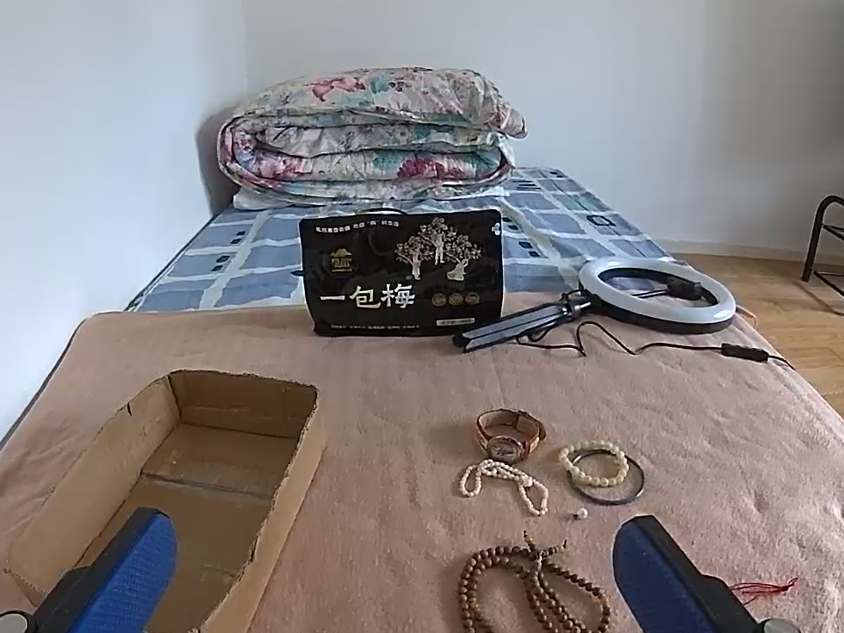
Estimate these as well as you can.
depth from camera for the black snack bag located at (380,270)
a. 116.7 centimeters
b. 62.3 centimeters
b.

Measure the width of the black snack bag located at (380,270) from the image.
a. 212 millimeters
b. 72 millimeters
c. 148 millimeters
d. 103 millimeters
c.

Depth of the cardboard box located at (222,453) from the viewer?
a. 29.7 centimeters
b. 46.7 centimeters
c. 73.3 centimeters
b.

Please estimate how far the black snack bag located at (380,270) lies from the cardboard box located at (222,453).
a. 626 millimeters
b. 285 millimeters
b.

